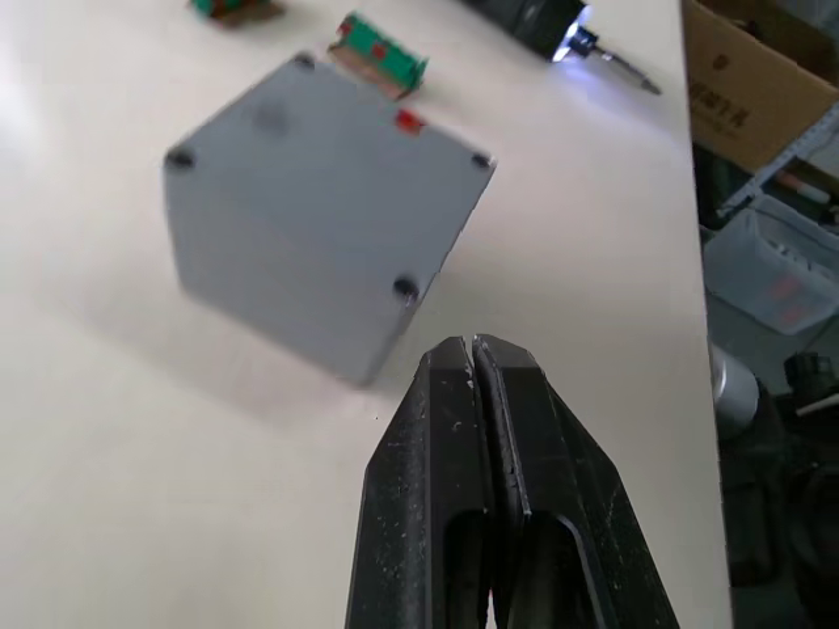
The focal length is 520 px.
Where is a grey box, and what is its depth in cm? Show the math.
Position in the image: (319, 206)
Opposite edges: (186, 138), (433, 276)
Size in pixels = √((433 − 186)² + (276 − 138)²) = 283 px
Physical size ≈ 7.7 cm
Depth = focal length × physical size ÷ size in pixels = 520 × 7.7 ÷ 283 = 14.1 cm
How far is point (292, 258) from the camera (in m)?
0.14
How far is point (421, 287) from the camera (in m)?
0.14
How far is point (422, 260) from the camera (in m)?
0.14
